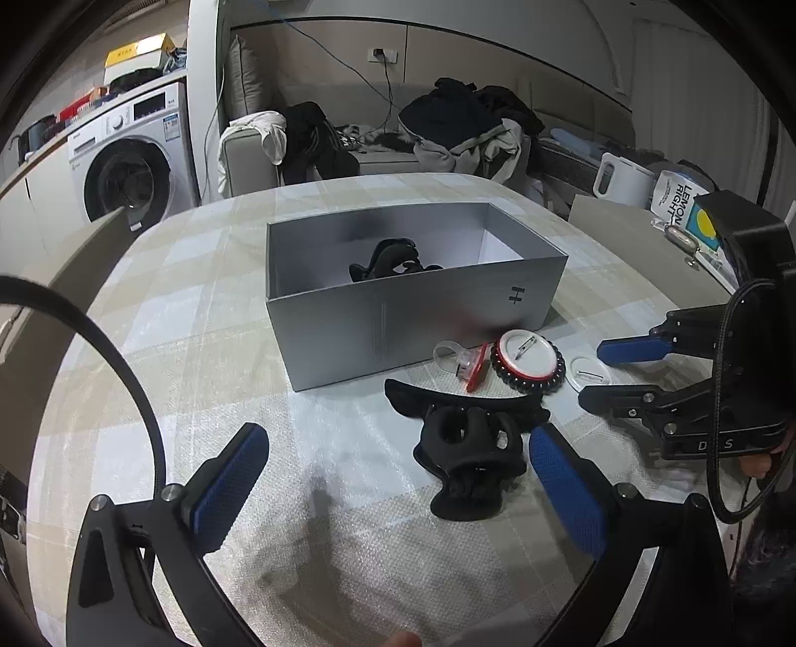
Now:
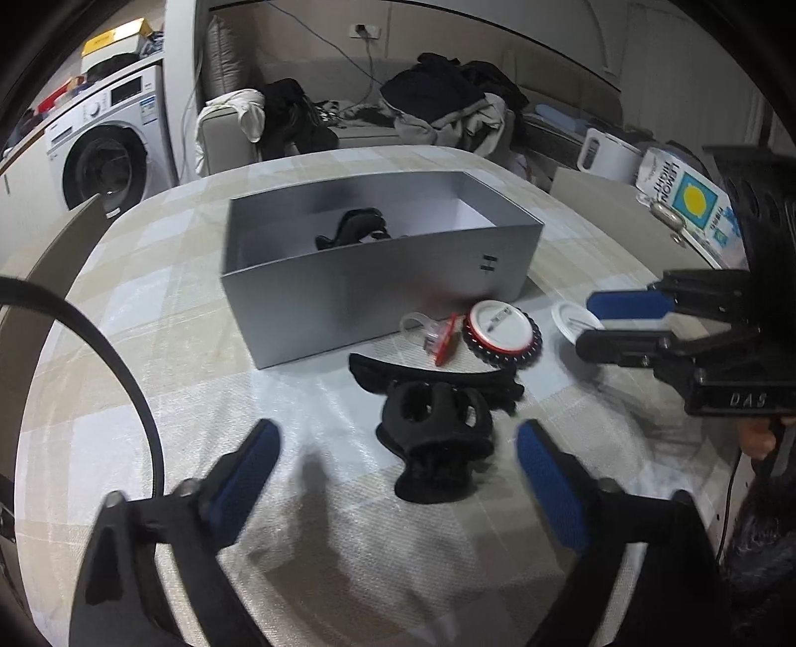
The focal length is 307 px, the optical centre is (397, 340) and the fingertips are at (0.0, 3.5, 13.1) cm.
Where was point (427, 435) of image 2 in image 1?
[464, 456]
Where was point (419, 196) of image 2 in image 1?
[447, 226]
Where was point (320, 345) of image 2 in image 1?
[356, 370]
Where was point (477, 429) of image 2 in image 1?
[509, 451]
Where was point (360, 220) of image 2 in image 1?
[394, 250]
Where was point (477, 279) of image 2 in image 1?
[506, 310]
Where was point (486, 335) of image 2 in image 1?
[514, 362]
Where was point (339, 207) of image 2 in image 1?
[371, 236]
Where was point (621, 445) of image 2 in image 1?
[636, 467]
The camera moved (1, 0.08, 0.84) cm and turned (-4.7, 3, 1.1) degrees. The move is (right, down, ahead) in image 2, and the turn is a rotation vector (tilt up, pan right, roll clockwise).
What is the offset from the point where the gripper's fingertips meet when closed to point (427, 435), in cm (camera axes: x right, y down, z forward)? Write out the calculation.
Match in image 1: (464, 456)
Lens distortion: too large to triangulate
Depth by eye ~ 10.8 cm
Right of the camera ~ 1.1 cm
Down from the camera ~ 3.5 cm
From the fingertips = (right, down, depth) - fingertips = (1.1, 3.5, 10.8) - (0.0, 3.5, 13.1) = (1.1, 0.0, -2.3) cm
Would closing now pinch that exact spot? yes
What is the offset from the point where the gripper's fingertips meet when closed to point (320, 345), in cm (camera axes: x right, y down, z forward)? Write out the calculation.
Match in image 1: (356, 370)
Lens distortion: too large to triangulate
Depth by eye ~ 16.2 cm
Right of the camera = (x - centre x) * depth / focal length = (320 - 397) * 16.2 / 307 = -4.1 cm
Down from the camera = (y - centre y) * depth / focal length = (345 - 340) * 16.2 / 307 = 0.3 cm
From the fingertips = (right, down, depth) - fingertips = (-4.1, 0.3, 16.2) - (0.0, 3.5, 13.1) = (-4.1, -3.2, 3.1) cm
Would closing now pinch that exact spot? no
